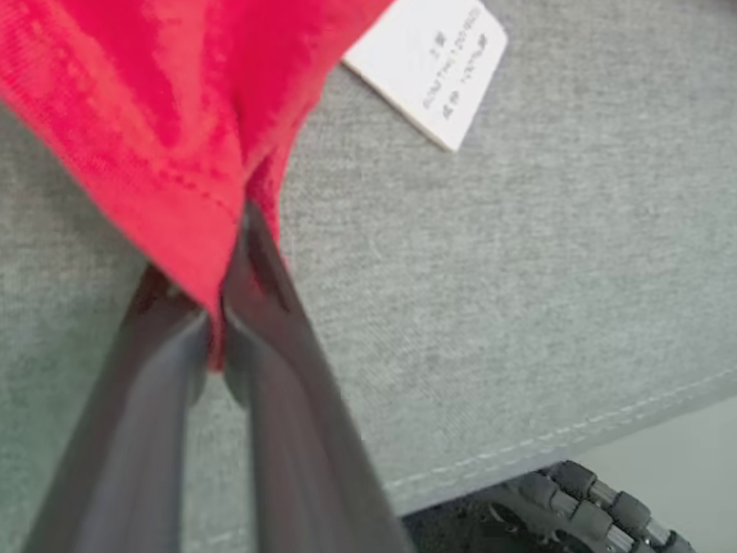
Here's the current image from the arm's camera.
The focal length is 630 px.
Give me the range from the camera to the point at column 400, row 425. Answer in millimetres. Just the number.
130

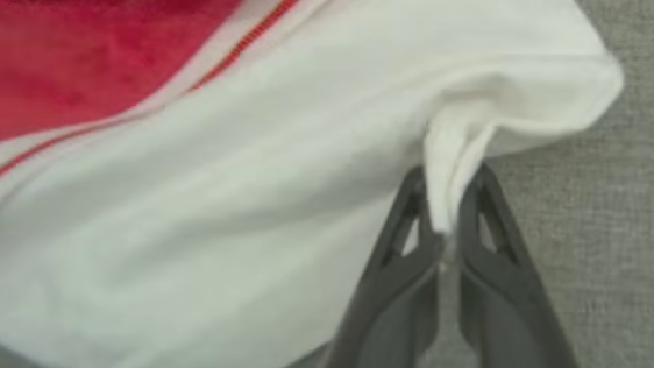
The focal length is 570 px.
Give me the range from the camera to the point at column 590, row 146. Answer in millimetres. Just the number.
115

